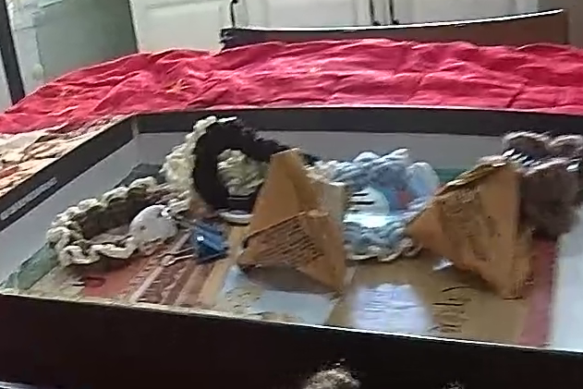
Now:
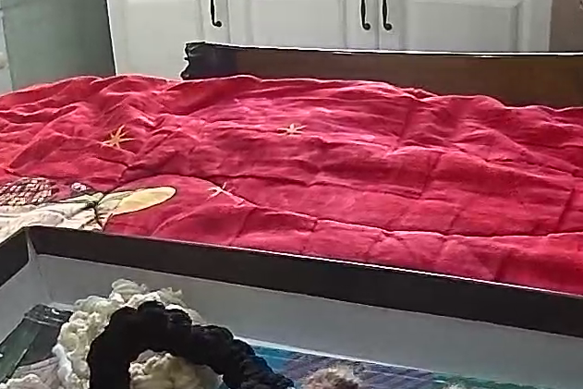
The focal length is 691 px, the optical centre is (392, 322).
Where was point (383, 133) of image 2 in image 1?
[383, 69]
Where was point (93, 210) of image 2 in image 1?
hidden
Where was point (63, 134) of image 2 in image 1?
[133, 88]
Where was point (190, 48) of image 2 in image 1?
[224, 33]
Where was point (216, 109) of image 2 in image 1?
[253, 65]
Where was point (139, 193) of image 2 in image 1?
hidden
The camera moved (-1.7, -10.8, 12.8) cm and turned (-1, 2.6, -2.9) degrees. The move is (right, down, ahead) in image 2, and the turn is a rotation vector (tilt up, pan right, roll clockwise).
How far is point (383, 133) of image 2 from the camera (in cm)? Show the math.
Match in image 1: (383, 69)
Lens distortion: too large to triangulate
Estimated depth ≈ 45.4 cm
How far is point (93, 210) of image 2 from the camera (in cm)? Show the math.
Match in image 1: hidden, so can't triangulate
Estimated depth ≈ 38.0 cm
